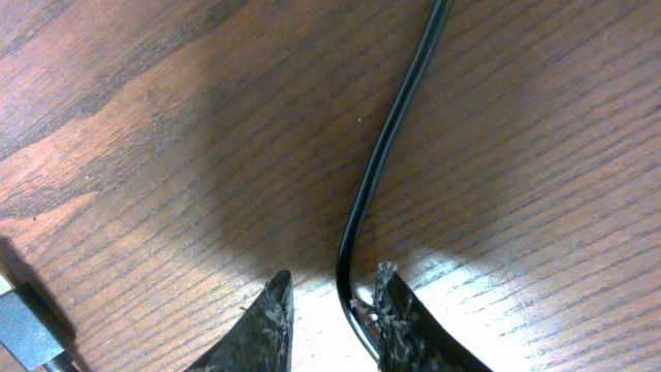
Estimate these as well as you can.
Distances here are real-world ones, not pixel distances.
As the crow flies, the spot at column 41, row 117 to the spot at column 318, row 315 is 108 mm.
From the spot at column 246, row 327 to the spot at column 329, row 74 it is 66 mm.
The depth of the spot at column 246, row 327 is 67 mm.
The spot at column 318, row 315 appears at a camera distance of 108 mm.
